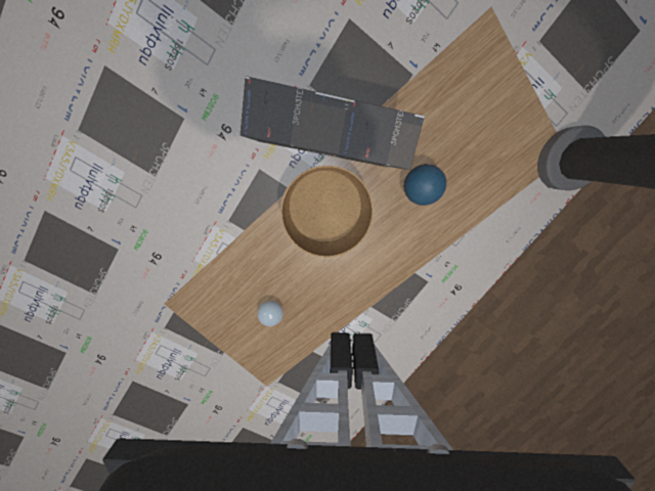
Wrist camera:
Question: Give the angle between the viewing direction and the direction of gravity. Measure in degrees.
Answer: approximately 18°

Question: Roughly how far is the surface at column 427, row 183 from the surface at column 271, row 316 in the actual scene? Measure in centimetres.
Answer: approximately 29.2 cm

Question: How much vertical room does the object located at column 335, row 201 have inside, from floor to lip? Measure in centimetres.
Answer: approximately 4.9 cm

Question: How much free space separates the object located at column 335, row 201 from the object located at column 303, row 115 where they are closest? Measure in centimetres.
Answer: approximately 1.1 cm

